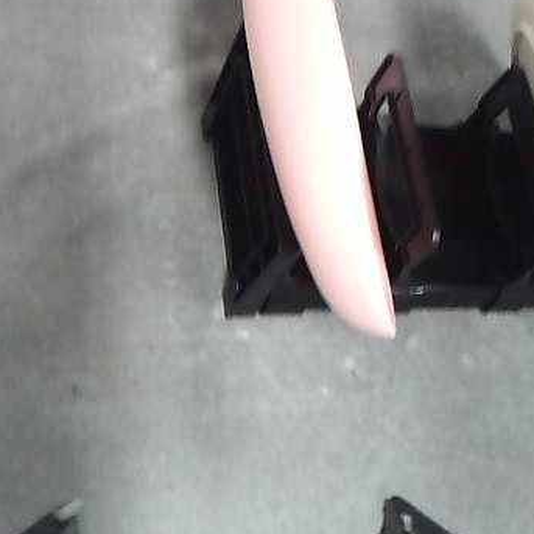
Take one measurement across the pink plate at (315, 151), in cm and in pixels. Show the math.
Physical span ≈ 3.1 cm
Opposite edges: (273, 166), (362, 148)
Span in pixels = √((362 - 273)² + (166 - 148)²) = 91 px
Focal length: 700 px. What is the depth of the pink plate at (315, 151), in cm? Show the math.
Distance from the camera = focal length × physical span / span in pixels = 700 × 3.1 / 91 = 23.8 cm
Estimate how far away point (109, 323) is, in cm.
34.5
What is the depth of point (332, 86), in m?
0.229
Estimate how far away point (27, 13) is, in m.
0.385
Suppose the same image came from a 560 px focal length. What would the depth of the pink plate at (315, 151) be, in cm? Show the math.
Distance from the camera = focal length × physical span / span in pixels = 560 × 3.1 / 91 = 19.1 cm
